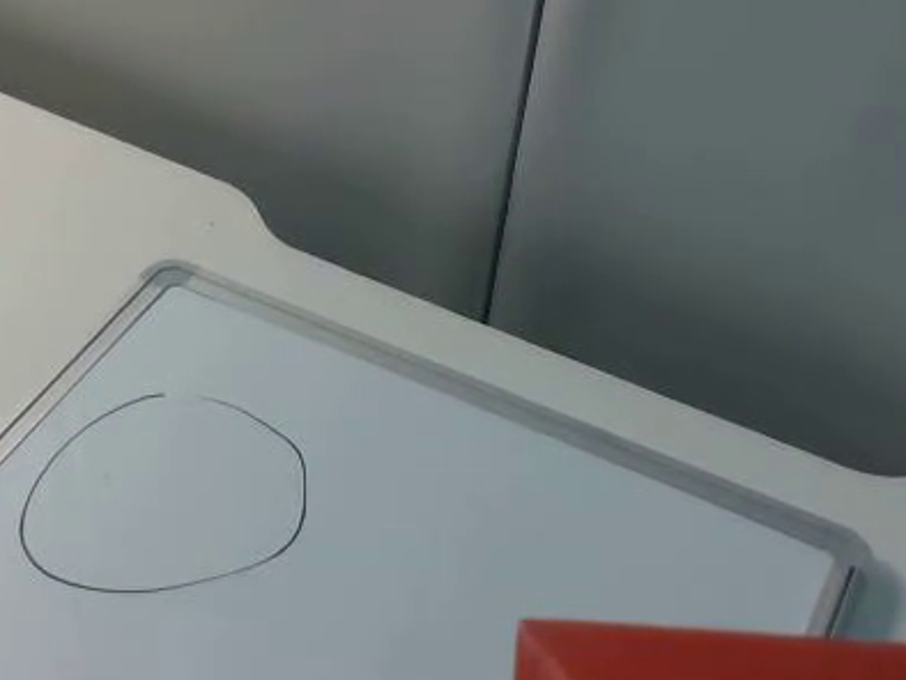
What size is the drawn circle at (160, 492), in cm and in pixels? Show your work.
Physical size: about 12.8 cm
Edge pixels: (31, 492), (304, 492)
Size in the image = 304 - 31 = 273 px
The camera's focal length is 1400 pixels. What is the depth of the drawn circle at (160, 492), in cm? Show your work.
Distance = focal length * physical size / size in the image = 1400 * 12.8 / 273 = 65.6 cm
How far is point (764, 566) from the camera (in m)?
0.64
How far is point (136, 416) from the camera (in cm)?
68.9
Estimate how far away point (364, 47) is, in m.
0.76
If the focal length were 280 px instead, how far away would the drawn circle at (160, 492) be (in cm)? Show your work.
Distance = focal length * physical size / size in the image = 280 * 12.8 / 273 = 13.1 cm
